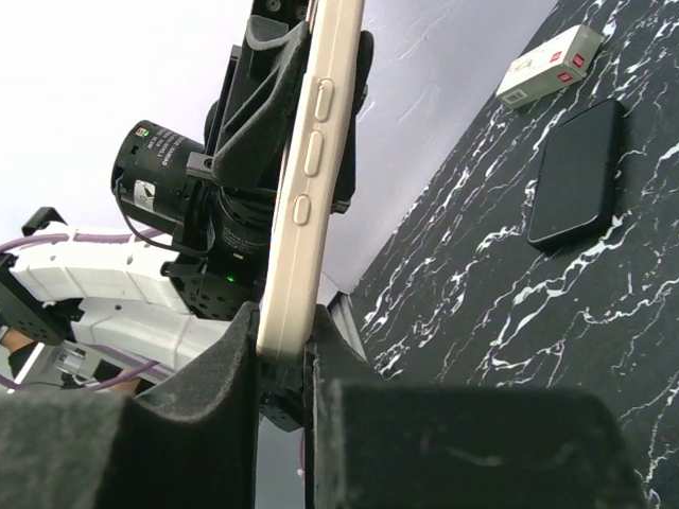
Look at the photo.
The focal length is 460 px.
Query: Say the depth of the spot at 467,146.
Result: About 684mm
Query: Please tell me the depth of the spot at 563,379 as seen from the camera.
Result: About 334mm
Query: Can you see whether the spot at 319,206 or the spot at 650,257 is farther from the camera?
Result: The spot at 650,257
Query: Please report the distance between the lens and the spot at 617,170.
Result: About 399mm
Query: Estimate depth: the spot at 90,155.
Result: About 675mm
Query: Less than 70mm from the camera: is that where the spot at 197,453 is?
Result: Yes
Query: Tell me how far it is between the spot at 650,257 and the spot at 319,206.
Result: About 311mm
